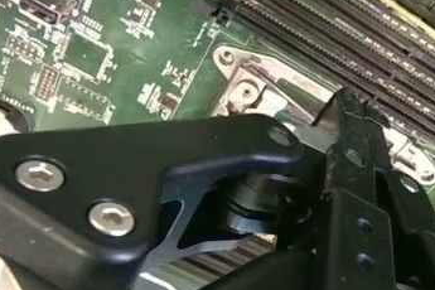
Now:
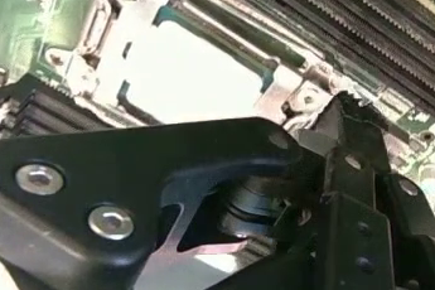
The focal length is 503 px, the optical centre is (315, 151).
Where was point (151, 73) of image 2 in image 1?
hidden
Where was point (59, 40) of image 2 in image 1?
hidden
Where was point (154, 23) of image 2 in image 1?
hidden
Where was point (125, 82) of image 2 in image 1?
hidden
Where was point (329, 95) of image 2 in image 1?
[414, 172]
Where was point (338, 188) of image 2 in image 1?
on the gripper
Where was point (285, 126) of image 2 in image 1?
hidden
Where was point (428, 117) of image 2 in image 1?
out of view
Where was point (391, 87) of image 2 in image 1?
out of view
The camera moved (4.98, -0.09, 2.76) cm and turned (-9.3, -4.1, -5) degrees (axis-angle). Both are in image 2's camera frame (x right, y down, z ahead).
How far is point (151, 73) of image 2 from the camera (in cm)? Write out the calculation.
In image 1: hidden, so can't triangulate
Depth ≈ 17.2 cm
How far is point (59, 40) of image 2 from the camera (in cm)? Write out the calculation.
In image 1: hidden, so can't triangulate
Depth ≈ 17.9 cm
